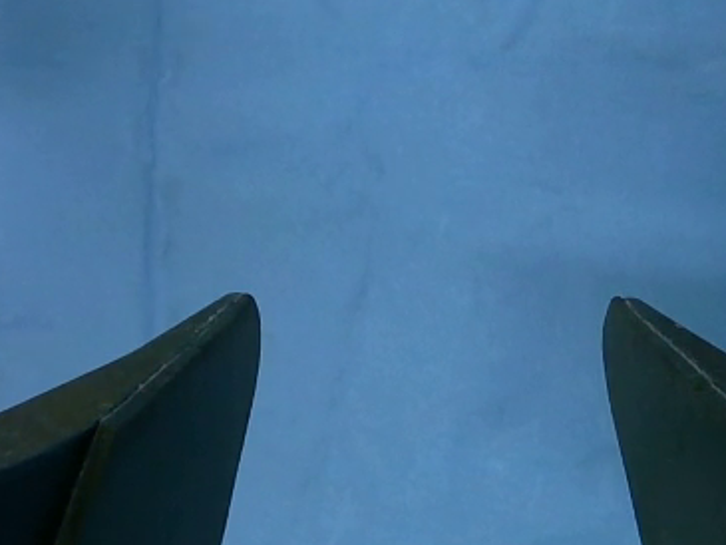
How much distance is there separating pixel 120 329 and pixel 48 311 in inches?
1.60

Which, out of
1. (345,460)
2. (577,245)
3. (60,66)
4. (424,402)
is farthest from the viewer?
(60,66)

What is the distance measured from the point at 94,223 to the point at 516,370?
192mm

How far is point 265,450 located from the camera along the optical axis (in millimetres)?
332

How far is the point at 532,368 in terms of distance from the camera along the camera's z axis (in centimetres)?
27.5

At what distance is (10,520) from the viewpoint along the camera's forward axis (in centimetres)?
7.1

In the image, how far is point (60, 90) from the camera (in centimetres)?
34.2

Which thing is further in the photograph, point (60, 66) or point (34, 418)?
point (60, 66)

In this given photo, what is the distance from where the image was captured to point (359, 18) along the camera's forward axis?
0.277m

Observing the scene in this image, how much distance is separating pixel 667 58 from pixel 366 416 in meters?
0.170

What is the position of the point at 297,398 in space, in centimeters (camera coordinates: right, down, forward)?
(-2.5, 4.9, 32.0)

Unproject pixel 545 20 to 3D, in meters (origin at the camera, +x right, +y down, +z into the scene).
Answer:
(0.060, -0.083, 0.249)

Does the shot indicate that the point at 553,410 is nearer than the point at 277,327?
Yes

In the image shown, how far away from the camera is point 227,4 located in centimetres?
29.9

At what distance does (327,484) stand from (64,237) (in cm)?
15.8

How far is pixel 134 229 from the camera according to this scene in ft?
1.111

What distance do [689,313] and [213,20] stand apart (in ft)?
0.674

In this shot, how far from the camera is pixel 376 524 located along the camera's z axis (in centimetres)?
31.6

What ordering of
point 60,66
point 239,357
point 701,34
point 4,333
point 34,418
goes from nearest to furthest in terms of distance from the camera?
point 34,418
point 239,357
point 701,34
point 60,66
point 4,333

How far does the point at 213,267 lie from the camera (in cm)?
32.5

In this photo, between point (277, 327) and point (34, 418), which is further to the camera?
point (277, 327)

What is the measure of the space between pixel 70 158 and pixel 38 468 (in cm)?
29.5

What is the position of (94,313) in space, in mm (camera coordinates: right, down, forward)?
(-117, 17, 357)
